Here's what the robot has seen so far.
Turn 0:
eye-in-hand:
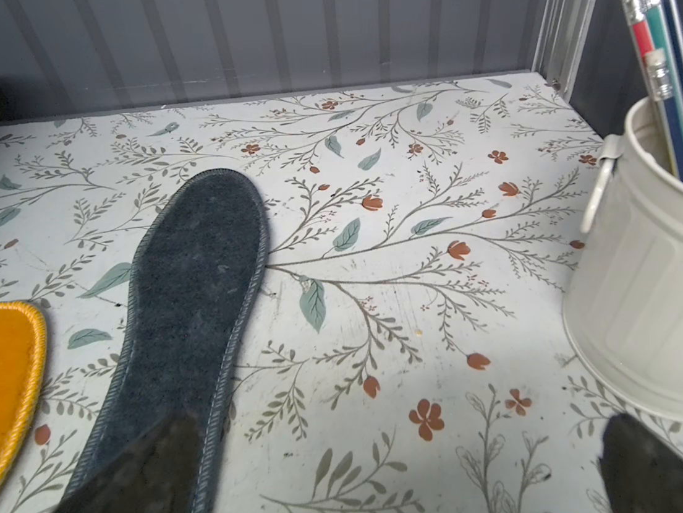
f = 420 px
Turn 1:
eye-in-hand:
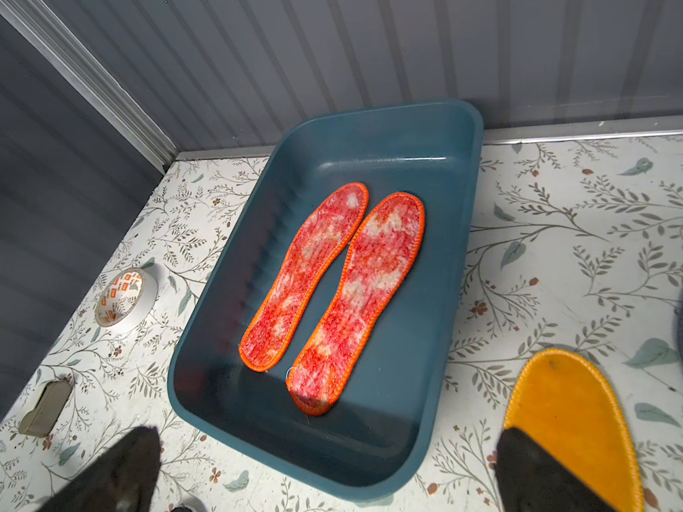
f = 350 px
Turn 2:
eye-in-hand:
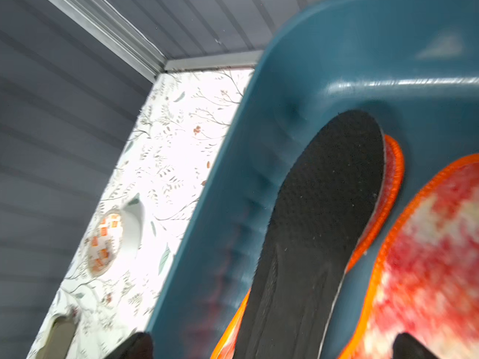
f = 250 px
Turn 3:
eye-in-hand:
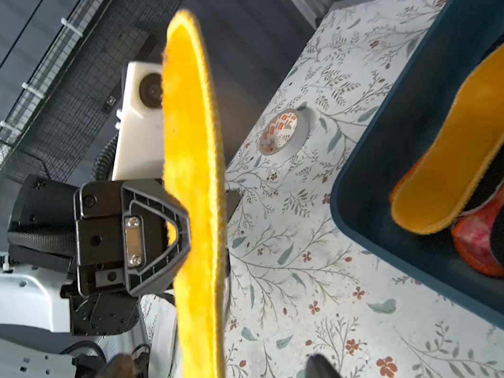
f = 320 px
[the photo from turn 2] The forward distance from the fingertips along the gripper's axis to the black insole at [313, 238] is 3.6 inches.
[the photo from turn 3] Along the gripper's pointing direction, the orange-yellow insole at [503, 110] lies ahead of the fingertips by 8.1 inches.
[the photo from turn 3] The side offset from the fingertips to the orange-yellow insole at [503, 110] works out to 9.3 inches right.
